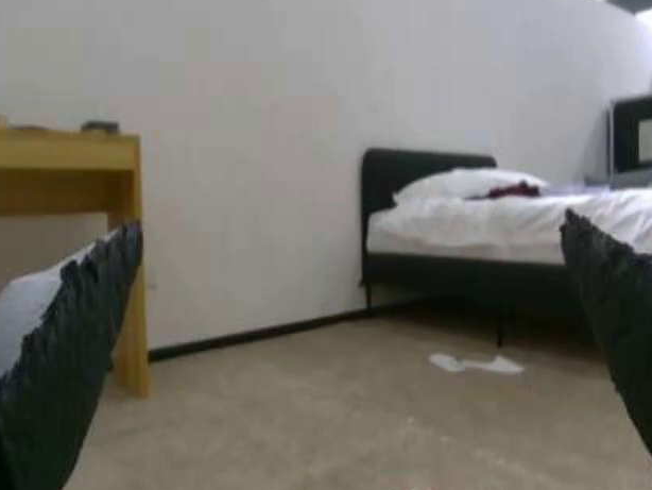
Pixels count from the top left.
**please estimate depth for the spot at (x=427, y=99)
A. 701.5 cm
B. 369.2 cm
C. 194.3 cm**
B

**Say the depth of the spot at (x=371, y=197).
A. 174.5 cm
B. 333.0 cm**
B

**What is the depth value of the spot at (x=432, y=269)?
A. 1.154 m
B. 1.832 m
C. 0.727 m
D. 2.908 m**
D

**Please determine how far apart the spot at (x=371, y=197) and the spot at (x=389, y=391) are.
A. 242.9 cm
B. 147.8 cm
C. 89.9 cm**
B

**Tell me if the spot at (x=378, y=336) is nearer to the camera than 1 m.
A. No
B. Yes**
A

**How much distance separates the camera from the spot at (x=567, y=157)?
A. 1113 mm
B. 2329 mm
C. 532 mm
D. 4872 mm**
D

